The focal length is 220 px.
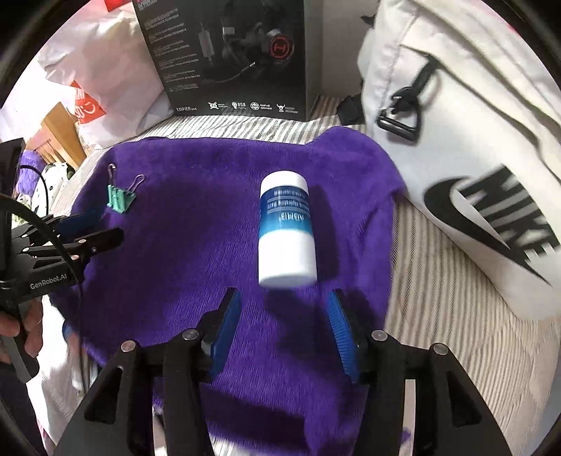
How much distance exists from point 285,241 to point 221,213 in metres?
0.080

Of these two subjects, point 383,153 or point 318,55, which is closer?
point 383,153

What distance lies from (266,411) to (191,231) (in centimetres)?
15.2

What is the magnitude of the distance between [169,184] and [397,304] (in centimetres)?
23.9

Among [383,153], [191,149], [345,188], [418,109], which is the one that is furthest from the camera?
[191,149]

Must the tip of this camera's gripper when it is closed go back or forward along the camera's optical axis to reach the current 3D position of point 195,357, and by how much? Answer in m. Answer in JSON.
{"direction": "back", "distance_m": 0.063}

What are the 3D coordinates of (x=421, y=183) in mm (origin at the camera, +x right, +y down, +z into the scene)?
(104, -42, 138)

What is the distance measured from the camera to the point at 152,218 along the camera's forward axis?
0.601ft

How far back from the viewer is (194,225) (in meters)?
0.175

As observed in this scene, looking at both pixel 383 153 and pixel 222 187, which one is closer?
pixel 383 153

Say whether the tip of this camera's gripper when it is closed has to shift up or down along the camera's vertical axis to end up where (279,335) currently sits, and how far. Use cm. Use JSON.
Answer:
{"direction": "down", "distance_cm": 2.8}

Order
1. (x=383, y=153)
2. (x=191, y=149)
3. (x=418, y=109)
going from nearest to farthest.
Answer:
(x=418, y=109) → (x=383, y=153) → (x=191, y=149)

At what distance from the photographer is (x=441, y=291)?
0.458 ft

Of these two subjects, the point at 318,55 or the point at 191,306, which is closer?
the point at 191,306

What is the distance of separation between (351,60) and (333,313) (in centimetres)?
30.5

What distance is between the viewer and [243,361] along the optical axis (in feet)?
0.413

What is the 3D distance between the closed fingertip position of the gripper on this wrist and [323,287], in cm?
3.0

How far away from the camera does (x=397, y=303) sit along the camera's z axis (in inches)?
5.54

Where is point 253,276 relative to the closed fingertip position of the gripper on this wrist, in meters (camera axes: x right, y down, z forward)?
(-0.024, -0.009, 0.023)

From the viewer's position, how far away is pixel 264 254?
12.8 centimetres

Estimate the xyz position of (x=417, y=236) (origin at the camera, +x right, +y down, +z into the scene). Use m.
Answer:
(0.115, -0.002, 0.163)

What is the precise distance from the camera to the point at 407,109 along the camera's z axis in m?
0.109

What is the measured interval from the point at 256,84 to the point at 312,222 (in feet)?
0.588

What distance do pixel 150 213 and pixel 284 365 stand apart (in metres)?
0.184

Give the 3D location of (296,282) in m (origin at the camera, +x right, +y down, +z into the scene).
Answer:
(0.007, 0.026, 0.129)

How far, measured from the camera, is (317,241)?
6.26 inches

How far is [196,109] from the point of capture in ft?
0.842
